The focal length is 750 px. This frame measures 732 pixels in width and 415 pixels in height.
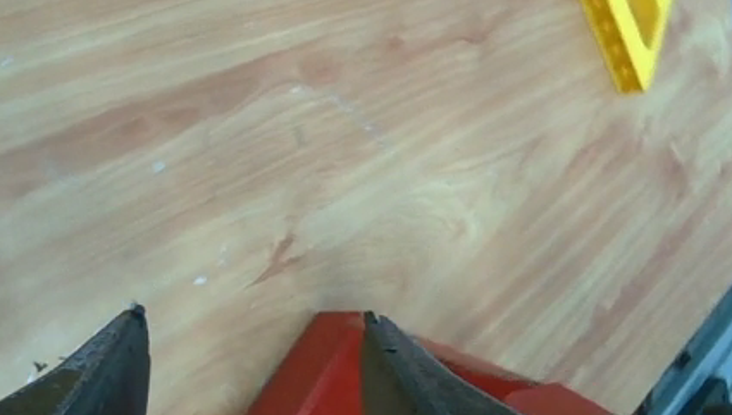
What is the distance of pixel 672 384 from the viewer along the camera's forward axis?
525 mm

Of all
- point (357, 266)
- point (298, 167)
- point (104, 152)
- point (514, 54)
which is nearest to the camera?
point (104, 152)

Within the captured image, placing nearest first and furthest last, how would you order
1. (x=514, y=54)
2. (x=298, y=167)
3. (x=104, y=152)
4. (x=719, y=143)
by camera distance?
(x=104, y=152) → (x=298, y=167) → (x=514, y=54) → (x=719, y=143)

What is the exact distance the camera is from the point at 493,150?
0.38 meters

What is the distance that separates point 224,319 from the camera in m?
0.25

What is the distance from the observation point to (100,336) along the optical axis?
12.1 cm

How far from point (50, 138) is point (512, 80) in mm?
249

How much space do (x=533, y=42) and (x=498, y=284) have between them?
130 millimetres

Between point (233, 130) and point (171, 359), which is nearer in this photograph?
point (171, 359)

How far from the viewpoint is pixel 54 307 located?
0.21 metres

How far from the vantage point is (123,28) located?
228mm

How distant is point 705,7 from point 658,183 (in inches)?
6.22

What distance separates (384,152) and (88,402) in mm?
235

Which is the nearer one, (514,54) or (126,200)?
(126,200)

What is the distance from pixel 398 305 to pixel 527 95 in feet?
0.48

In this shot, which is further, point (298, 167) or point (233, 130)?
point (298, 167)

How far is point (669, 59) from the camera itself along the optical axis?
1.752 ft

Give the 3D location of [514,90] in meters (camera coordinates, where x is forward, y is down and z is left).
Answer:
(0.393, -0.059, -0.073)

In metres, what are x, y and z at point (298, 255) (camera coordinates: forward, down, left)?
(0.278, 0.018, 0.026)

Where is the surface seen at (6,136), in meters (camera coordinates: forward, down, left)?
(0.198, -0.020, 0.101)

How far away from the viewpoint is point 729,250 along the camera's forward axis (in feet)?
1.99

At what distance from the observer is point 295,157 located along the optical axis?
28.0cm

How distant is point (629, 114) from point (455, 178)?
7.28 inches
